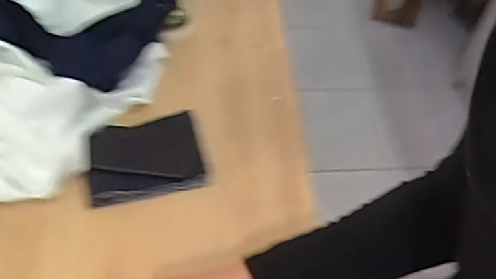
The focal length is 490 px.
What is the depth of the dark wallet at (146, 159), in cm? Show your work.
Endpoints: (87, 175), (200, 153)
Real span ≈ 16.5 cm
Span in the image = √((200 − 87)² + (175 − 153)²) = 115 px
Distance = focal length × real span ÷ span in the image = 490 × 16.5 ÷ 115 = 70.3 cm
